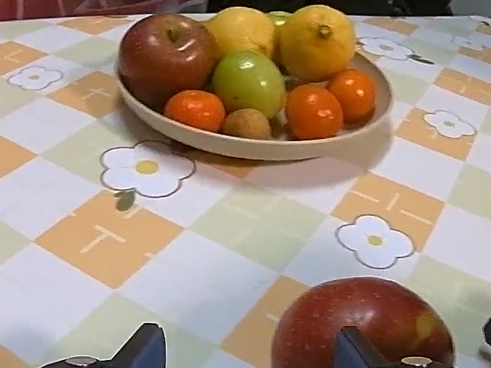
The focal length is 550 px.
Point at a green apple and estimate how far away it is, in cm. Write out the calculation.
Location: (248, 79)
Opposite edges: (212, 77), (285, 89)
Apparent span = sqrt((285 - 212)**2 + (89 - 77)**2) = 74 px
Physical span ~ 4.6 cm
Distance = focal length * physical span / apparent span = 550 * 4.6 / 74 = 34.2 cm
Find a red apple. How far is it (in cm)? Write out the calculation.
Location: (166, 52)
Opposite edges: (122, 80), (210, 33)
Apparent span = sqrt((210 - 122)**2 + (80 - 33)**2) = 100 px
Physical span ~ 6.6 cm
Distance = focal length * physical span / apparent span = 550 * 6.6 / 100 = 36.3 cm
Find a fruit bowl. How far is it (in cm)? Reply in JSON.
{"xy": [280, 149], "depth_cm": 31.5}
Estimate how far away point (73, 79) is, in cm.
40.3
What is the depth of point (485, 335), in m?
0.232
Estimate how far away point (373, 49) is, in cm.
51.0
